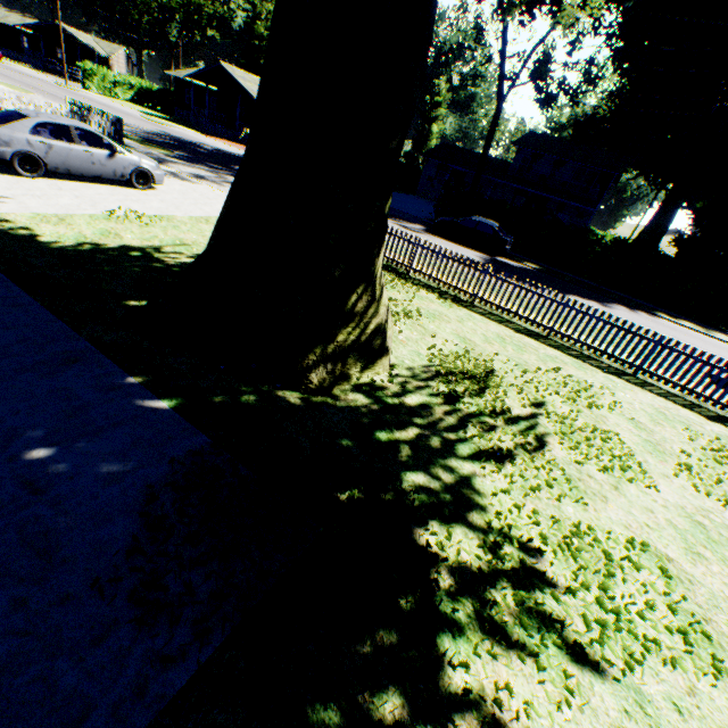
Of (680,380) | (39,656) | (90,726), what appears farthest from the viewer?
(680,380)

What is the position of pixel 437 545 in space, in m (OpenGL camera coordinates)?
(0.78, -1.94, -3.88)

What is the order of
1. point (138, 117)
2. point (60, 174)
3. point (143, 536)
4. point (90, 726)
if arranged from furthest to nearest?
point (138, 117), point (60, 174), point (143, 536), point (90, 726)

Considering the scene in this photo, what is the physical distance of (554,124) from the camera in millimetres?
77625

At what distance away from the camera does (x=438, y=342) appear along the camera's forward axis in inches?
336

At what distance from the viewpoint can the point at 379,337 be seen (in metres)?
6.32

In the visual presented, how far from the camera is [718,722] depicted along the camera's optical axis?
3.17 metres

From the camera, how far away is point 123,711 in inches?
89.6

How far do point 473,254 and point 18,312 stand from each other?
1970 centimetres

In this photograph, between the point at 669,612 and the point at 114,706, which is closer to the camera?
the point at 114,706

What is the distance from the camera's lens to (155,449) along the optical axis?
13.0 feet

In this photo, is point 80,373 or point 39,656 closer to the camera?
point 39,656

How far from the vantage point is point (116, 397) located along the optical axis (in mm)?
4430

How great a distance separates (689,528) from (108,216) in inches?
545

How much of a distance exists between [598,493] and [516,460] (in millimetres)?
1255

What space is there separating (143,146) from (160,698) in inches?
1007

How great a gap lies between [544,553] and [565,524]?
0.71 meters

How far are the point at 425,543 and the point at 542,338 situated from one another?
8936mm

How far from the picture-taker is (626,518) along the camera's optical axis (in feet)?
16.8

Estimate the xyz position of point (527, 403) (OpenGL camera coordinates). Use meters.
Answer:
(3.23, -0.78, -7.20)

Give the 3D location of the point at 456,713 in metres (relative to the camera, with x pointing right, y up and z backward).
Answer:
(0.69, -2.62, -2.72)

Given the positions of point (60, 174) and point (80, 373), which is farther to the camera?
point (60, 174)

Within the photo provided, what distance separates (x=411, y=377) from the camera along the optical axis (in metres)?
6.82
